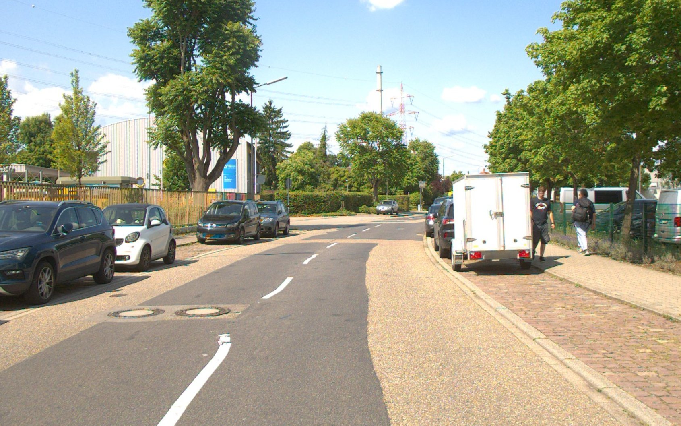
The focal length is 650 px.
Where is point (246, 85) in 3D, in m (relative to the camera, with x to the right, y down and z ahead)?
(-5.26, -6.76, 36.08)

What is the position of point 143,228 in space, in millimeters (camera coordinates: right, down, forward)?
(-4757, 345, 15685)

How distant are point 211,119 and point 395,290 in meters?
25.9

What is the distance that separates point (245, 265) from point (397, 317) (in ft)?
27.1

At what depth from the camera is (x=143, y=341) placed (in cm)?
723

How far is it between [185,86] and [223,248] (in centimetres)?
1294

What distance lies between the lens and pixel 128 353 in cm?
665

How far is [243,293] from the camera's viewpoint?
11.2 meters

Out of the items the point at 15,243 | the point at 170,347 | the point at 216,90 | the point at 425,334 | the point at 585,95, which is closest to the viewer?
the point at 170,347

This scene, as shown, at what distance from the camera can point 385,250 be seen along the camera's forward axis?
21.3 m

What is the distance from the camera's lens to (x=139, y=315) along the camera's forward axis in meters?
9.03

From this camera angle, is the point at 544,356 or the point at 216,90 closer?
the point at 544,356

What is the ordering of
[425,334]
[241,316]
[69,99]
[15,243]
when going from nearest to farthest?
[425,334], [241,316], [15,243], [69,99]

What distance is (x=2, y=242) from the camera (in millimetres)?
10000

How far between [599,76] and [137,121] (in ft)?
188

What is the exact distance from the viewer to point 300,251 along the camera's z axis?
21.3 meters

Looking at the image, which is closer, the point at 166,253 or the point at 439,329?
the point at 439,329

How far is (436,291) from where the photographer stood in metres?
11.5

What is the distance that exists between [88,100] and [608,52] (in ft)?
60.9

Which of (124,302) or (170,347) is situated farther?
(124,302)

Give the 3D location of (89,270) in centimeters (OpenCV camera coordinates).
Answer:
(-465, 102, 1206)

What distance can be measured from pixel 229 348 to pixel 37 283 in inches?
190

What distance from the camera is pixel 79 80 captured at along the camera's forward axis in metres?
23.9
